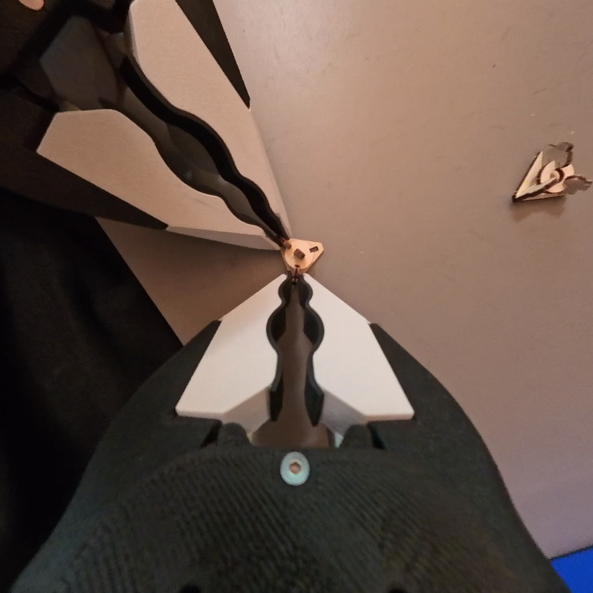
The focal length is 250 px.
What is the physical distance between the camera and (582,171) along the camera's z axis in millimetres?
147

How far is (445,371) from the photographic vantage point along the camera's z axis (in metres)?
0.174

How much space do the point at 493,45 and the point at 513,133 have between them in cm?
4.8

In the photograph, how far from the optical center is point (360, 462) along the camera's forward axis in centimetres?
5.1

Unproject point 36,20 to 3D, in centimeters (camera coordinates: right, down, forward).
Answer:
(-6.5, -6.9, 6.2)

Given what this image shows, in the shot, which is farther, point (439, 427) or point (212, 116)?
point (212, 116)

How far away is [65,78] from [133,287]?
116mm

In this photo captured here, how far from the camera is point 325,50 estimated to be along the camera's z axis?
0.461ft

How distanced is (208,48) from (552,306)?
9.13 inches

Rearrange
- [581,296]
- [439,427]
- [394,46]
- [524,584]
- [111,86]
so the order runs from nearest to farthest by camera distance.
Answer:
[524,584]
[439,427]
[111,86]
[394,46]
[581,296]

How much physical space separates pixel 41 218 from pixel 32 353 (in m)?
0.085

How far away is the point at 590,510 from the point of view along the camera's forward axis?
0.190m

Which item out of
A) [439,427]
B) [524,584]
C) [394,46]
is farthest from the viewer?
[394,46]

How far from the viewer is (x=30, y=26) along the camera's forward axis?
0.062m

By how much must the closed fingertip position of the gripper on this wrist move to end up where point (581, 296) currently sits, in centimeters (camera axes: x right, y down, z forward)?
(18.4, 1.4, 0.8)

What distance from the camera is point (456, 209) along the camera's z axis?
0.506 ft

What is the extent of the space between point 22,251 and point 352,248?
0.208 m

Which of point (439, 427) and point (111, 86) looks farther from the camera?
point (111, 86)

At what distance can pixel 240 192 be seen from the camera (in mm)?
155

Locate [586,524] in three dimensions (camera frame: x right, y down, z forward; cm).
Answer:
(22.4, 17.7, 19.2)

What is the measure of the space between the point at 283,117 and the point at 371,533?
0.182 meters

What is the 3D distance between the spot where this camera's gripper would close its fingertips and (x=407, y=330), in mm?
86

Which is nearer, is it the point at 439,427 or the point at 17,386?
the point at 439,427

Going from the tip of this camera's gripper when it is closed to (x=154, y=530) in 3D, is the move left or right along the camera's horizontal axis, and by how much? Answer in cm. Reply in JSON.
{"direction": "left", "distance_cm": 2.4}

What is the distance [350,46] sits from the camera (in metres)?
0.140

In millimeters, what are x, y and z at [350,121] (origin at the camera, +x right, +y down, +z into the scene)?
(32, -103, 147)

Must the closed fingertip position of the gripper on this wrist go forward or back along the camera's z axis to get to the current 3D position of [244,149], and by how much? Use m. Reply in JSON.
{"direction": "back", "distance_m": 0.046}
